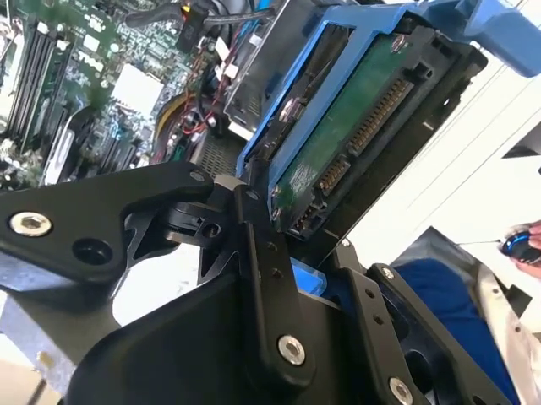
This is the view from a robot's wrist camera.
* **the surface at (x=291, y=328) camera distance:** 2.8 inches
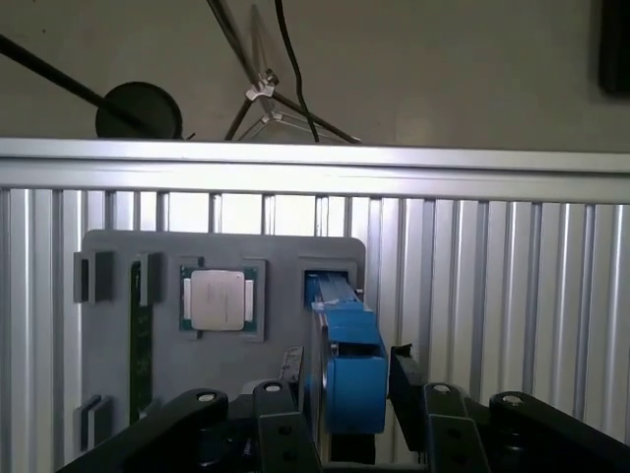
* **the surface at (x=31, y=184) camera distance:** 11.3 inches
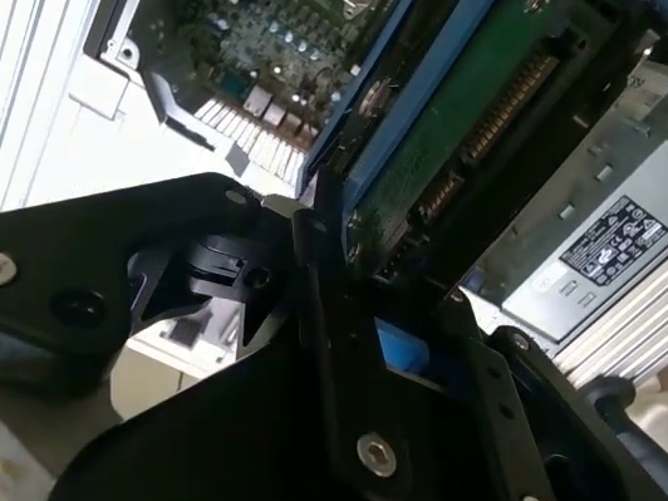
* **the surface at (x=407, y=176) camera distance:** 4.7 inches
